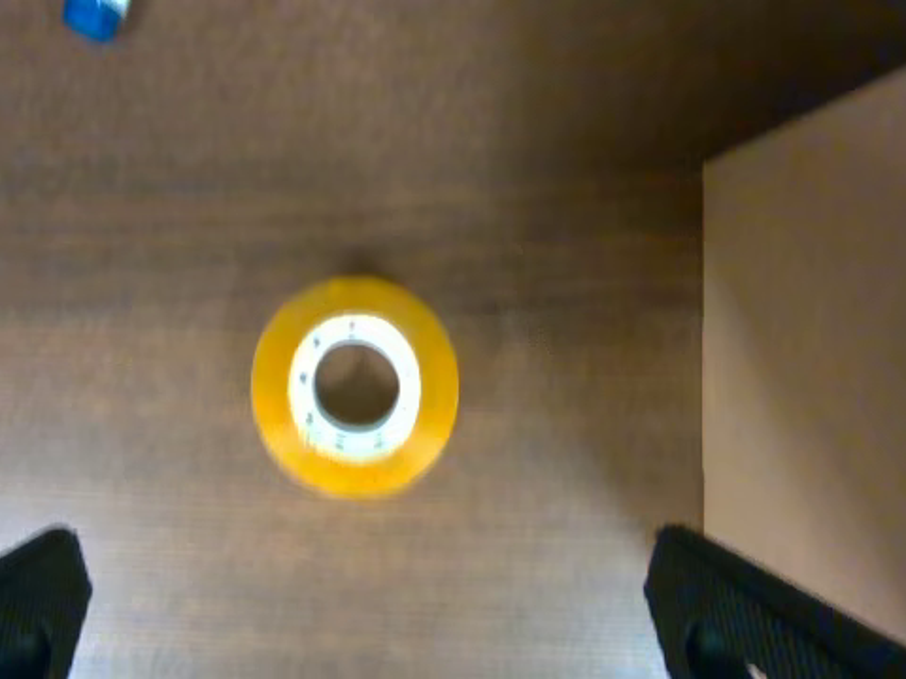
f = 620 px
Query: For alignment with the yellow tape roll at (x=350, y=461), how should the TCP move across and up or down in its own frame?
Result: 0.006 m to the left; 0.025 m down.
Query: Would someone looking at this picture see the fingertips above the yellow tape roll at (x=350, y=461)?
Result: No.
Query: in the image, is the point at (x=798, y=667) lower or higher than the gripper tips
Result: Lower.
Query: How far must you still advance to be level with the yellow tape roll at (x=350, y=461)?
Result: 0.058 m.
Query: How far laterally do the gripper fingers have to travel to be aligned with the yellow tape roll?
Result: 0.006 m to the left.
